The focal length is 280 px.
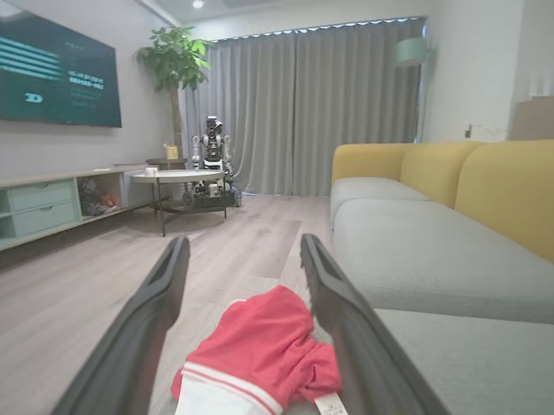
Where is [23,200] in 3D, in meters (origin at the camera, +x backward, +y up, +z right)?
(-1.517, 0.049, -1.535)

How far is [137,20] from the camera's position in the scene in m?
2.937

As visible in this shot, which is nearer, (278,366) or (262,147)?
(278,366)

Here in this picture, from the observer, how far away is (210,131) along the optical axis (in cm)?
294.5

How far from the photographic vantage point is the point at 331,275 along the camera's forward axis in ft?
0.292

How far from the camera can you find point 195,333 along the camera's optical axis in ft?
3.324

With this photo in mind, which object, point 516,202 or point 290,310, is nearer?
point 290,310

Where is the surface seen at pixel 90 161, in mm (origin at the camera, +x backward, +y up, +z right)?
(-2379, 421, -1679)

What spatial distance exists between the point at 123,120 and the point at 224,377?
10.075 feet

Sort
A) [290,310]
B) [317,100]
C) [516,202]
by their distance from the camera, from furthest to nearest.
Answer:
[317,100] → [516,202] → [290,310]

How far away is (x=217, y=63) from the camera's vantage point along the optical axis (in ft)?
12.956

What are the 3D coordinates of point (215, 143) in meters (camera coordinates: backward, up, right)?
(-2.994, 0.688, -0.656)

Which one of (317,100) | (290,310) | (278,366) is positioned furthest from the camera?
(317,100)

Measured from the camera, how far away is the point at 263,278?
58.20 inches

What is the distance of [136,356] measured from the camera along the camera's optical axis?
5.8 cm

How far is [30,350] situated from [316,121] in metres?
3.688

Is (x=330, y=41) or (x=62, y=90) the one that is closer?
(x=62, y=90)

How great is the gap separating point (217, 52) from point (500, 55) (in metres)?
3.251

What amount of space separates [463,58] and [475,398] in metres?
2.788

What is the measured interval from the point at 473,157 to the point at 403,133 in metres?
2.357

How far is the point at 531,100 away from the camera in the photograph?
159.2 centimetres

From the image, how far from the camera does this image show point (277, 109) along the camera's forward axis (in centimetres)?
391.2

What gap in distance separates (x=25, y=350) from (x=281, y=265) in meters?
1.225
